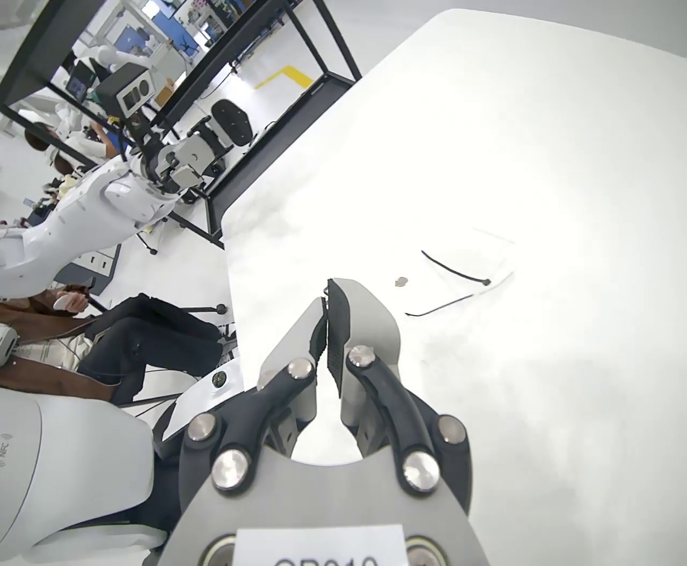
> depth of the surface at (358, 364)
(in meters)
About 0.081 meters
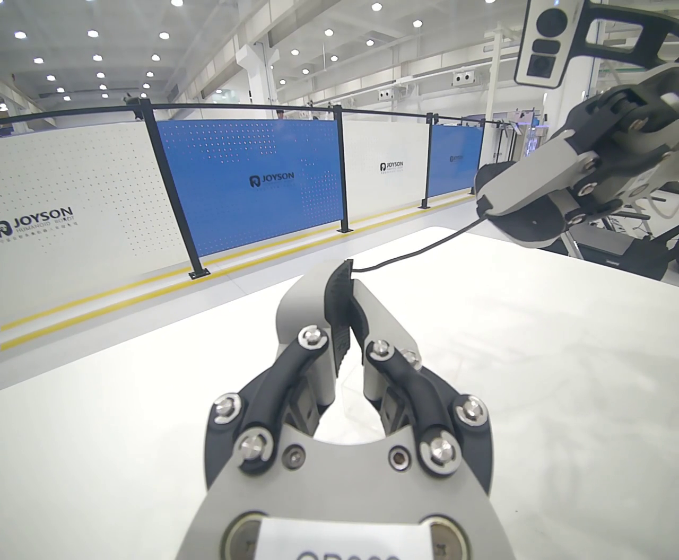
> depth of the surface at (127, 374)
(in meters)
About 0.299 meters
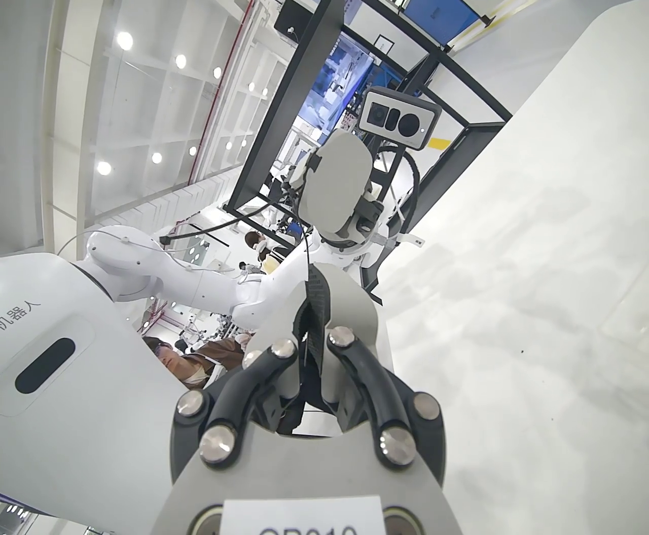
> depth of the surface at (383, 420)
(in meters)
About 0.060 meters
